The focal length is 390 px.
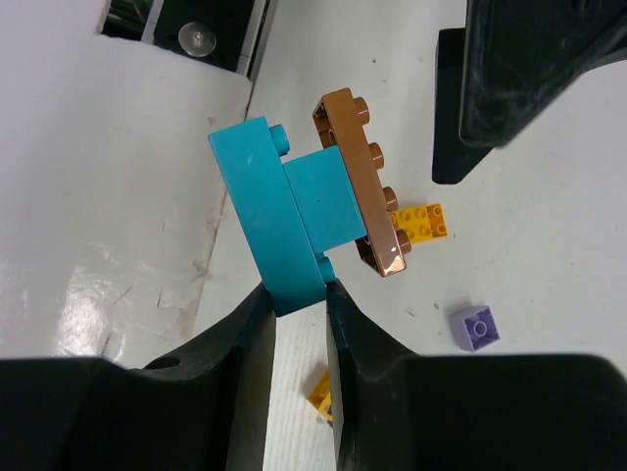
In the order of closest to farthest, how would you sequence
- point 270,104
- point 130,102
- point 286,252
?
point 286,252 < point 130,102 < point 270,104

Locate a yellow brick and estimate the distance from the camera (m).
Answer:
(421,224), 0.342 m

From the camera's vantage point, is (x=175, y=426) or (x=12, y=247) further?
(x=12, y=247)

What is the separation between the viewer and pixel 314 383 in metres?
0.32

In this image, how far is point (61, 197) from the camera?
283mm

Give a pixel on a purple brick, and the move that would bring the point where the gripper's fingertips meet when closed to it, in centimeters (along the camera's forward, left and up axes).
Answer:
[477, 327], offset (20.0, -15.2, -6.1)

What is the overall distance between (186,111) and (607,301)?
467 mm

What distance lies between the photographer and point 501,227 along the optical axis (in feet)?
1.27

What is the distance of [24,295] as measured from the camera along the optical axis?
0.27 meters

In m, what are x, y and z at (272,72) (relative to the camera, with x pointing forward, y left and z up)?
(0.345, 0.038, 0.148)

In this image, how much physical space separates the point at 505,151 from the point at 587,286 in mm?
169

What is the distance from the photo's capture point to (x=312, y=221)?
129 millimetres

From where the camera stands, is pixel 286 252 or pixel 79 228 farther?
pixel 79 228

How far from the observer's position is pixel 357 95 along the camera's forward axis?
1.195ft

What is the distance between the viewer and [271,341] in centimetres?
13.7

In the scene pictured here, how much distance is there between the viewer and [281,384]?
309mm

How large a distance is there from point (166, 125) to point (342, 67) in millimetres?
170

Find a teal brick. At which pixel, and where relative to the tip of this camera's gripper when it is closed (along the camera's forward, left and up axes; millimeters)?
(279, 217), offset (-23, 6, 26)

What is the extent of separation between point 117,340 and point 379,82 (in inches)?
12.56

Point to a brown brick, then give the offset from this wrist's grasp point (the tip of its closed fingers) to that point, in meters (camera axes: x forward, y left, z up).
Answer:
(362, 191), offset (-0.021, -0.021, 0.035)

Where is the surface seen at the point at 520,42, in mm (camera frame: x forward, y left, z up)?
(90, -48, 46)
